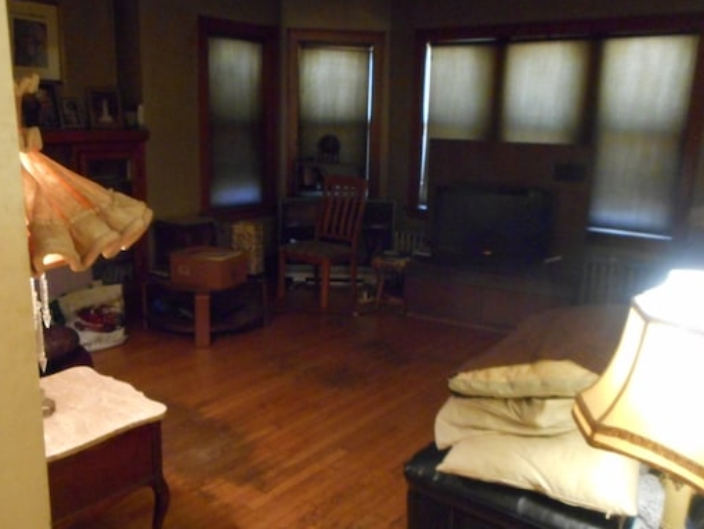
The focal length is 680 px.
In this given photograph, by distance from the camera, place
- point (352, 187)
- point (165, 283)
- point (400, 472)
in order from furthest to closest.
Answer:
point (352, 187), point (165, 283), point (400, 472)

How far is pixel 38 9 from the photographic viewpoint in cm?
458

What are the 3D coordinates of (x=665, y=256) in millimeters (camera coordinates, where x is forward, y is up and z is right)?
(4918, 54, 2239)

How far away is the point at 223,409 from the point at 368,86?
354 cm

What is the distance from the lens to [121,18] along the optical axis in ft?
16.4

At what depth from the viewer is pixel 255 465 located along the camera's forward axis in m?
3.10

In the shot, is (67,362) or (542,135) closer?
(67,362)

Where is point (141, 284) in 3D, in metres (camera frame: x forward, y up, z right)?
(5.00, -0.15, -1.55)

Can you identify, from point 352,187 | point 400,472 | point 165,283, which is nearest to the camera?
point 400,472

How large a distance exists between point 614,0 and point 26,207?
4.66m

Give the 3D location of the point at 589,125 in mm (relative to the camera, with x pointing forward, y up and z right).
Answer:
(5182, 1047, 1792)

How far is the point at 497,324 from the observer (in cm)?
505

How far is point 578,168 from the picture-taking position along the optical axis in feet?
16.6

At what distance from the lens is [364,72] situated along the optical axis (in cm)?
612

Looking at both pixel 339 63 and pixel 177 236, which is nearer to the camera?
pixel 177 236

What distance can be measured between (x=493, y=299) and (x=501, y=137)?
143cm

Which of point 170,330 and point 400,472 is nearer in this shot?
point 400,472

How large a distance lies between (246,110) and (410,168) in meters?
1.52

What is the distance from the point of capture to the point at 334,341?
4742mm

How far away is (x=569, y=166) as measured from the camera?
5090mm

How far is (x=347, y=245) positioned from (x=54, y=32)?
269cm

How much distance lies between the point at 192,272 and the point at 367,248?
1.91m

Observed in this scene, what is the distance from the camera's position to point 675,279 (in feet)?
4.56
